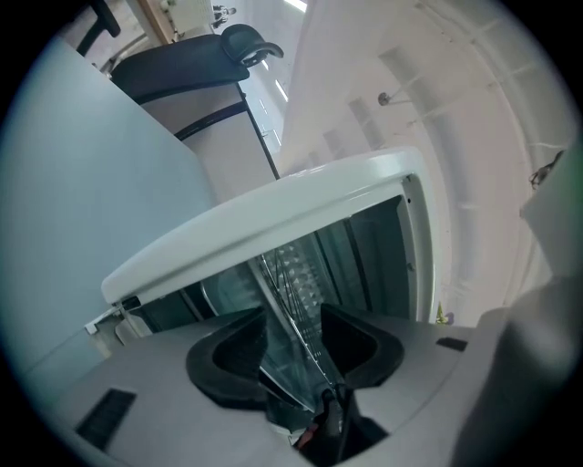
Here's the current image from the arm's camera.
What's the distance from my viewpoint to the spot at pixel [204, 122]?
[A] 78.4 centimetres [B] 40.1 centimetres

[B]

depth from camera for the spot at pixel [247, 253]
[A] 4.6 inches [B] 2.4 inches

[B]

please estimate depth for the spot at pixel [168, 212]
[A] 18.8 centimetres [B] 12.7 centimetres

[A]

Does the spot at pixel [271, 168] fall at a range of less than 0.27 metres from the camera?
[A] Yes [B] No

[B]

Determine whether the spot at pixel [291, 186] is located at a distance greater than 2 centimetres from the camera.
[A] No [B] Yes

[B]

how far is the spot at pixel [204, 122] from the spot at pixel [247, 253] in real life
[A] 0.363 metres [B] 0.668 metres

[B]

